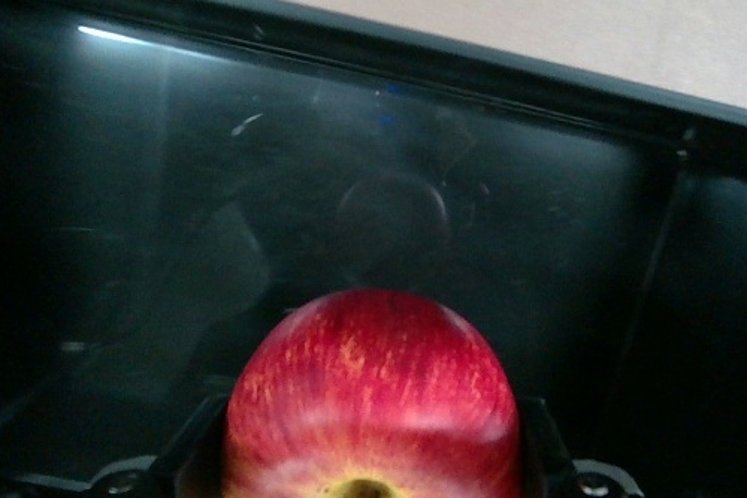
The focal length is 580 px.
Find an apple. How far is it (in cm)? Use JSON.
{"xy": [368, 429], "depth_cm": 11.7}
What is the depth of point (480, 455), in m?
0.12
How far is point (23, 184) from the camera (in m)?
0.24
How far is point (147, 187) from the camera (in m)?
0.24
